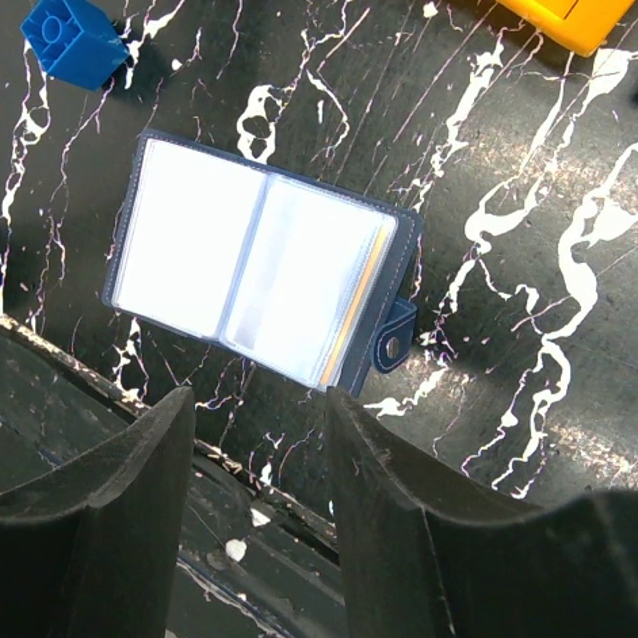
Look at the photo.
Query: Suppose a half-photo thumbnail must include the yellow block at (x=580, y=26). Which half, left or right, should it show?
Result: Right
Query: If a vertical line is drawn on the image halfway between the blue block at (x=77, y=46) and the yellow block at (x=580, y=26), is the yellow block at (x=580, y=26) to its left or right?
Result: Right
